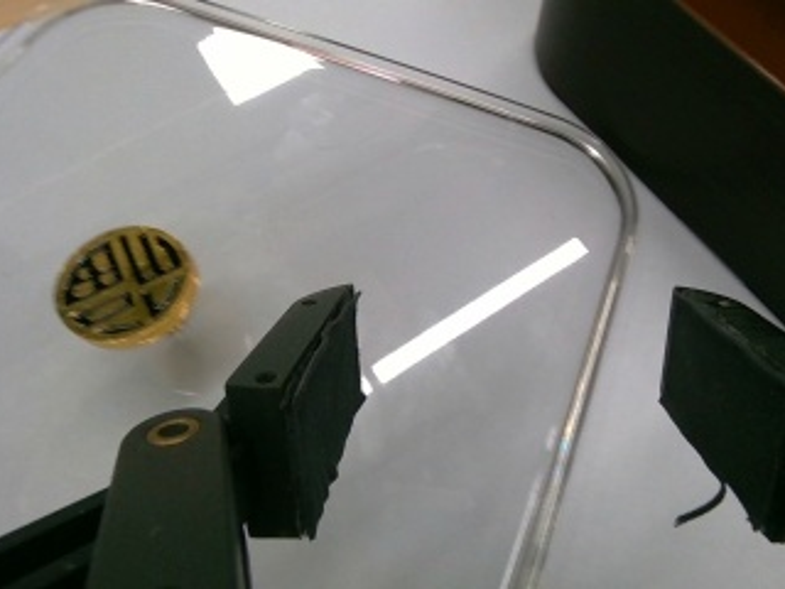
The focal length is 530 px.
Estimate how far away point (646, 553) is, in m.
0.149
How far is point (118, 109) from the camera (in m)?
0.203
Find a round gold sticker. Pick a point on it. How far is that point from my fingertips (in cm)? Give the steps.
Where the fingertips would meet: pixel (511, 330), depth ≈ 11.4 cm
Round gold sticker: pixel (126, 285), depth ≈ 13.6 cm
Forward = object depth - fingertip depth = 13.6 - 11.4 = 2.2 cm
Right of the fingertips ≈ -9.7 cm
Down from the fingertips ≈ -1.0 cm
Total distance = sqrt(forward^2 + right^2 + down^2) = sqrt(2.2^2 + (-9.7)^2 + (-1.0)^2) = 10.0 cm
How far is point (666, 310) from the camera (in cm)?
18.0
